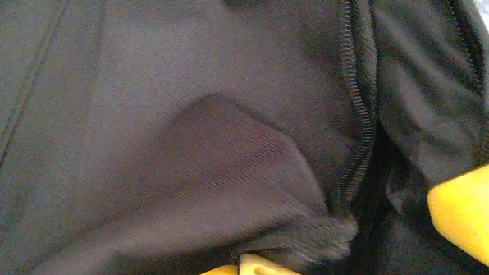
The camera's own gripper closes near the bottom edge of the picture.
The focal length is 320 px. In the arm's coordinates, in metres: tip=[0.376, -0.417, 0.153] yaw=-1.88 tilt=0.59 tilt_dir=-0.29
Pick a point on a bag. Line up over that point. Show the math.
Bag: pixel (185, 113)
Where the gripper would land: (241, 246)
Error right in the picture ≈ -0.026 m
Error up in the picture ≈ 0.062 m
Picture right, in the arm's axes = (cos(yaw), sin(yaw)) = (cos(-1.88), sin(-1.88)) = (-0.304, -0.953)
Picture up, in the arm's axes = (-sin(yaw), cos(yaw)) = (0.953, -0.304)
Move = error right * picture right + error up * picture up = -0.026 * (-0.304, -0.953) + 0.062 * (0.953, -0.304) = (0.067, 0.006) m
New position = tip + move = (0.376, -0.417) + (0.067, 0.006) = (0.443, -0.411) m
Length of the move = sqrt(0.067^2 + 0.006^2) = 0.067 m
Lined up before moving (within 0.02 m)? 0.067 >= 0.02, so no
